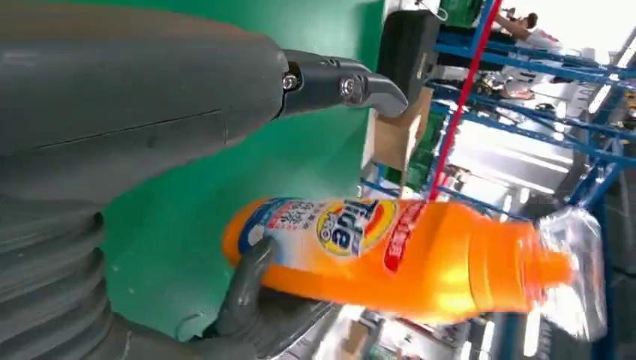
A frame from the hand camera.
<question>distance from camera to pixel (109, 215) in centimeters? A rough figure will do. Spell it out.</question>
<answer>thirty-three centimetres</answer>
<question>distance from camera to pixel (199, 167) in centimeters? A rough figure will do. Spell it out.</question>
<answer>forty-two centimetres</answer>
<question>distance from camera to pixel (531, 78) in centimeters? A rough figure will do. Spell it out.</question>
<answer>two hundred thirty-four centimetres</answer>
<question>Estimate the distance that separates pixel (109, 215) and pixel (531, 78). (in centimeters) A rough figure will do. Spell it out.</question>
<answer>two hundred seventy-nine centimetres</answer>
